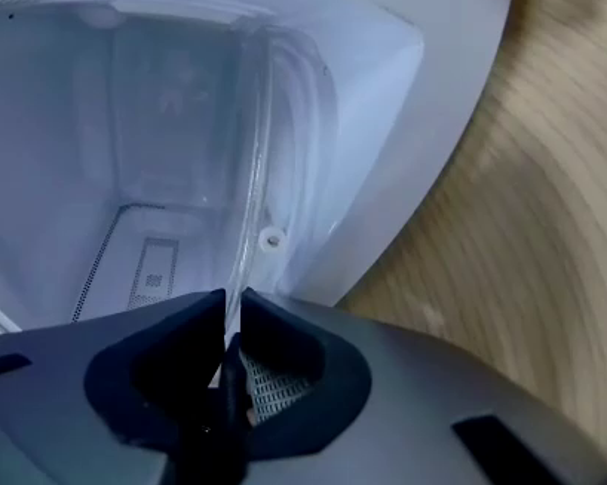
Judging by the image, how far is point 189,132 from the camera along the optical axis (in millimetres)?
260

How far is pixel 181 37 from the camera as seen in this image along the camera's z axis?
0.518 ft

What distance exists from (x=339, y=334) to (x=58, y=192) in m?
0.287

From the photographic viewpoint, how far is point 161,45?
154mm

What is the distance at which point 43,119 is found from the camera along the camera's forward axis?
90 mm

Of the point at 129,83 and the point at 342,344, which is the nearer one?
the point at 342,344

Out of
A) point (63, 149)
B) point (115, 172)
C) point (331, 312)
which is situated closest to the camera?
point (331, 312)

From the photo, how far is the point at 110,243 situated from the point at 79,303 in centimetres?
10.2

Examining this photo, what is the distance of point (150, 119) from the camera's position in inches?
8.62

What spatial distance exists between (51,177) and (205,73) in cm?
22.4

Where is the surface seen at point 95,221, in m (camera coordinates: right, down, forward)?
(-0.286, -0.013, 0.227)

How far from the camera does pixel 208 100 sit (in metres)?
0.237

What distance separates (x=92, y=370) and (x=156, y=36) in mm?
303

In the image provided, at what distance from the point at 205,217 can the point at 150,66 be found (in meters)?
0.250

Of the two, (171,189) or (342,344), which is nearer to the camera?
(342,344)

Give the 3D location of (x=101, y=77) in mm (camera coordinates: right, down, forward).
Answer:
(-222, -181, 138)

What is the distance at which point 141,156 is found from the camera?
254 mm

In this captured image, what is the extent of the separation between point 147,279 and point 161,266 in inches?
1.16

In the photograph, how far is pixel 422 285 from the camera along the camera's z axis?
0.330ft

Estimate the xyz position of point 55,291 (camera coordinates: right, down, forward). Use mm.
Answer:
(-247, 72, 148)

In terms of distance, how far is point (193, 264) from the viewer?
30.8cm

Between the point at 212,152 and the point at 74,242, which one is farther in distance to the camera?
the point at 212,152

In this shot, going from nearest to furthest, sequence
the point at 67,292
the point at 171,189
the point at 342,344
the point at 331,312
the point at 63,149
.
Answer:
the point at 342,344 < the point at 331,312 < the point at 63,149 < the point at 67,292 < the point at 171,189
